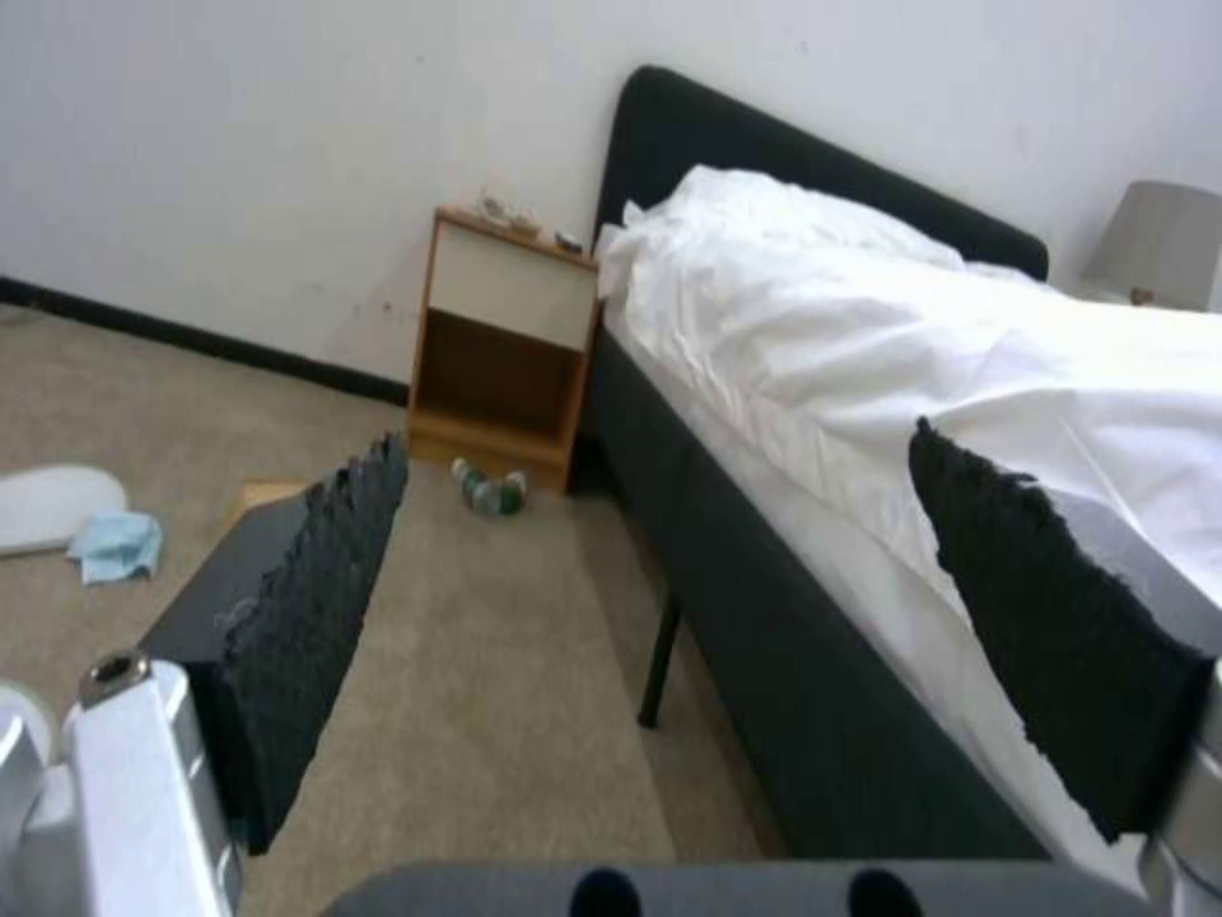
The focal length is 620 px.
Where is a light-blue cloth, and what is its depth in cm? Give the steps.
Pixel: (116, 545)
Opposite edges: (111, 512), (119, 580)
Span in pixels = √((119 - 111)² + (580 - 512)²) = 68 px
Real span ≈ 8.8 cm
Distance from the camera = focal length × real span / span in pixels = 620 × 8.8 / 68 = 80.2 cm
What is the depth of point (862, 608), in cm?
51.5
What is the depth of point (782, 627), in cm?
62.5
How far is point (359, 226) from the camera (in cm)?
158.6
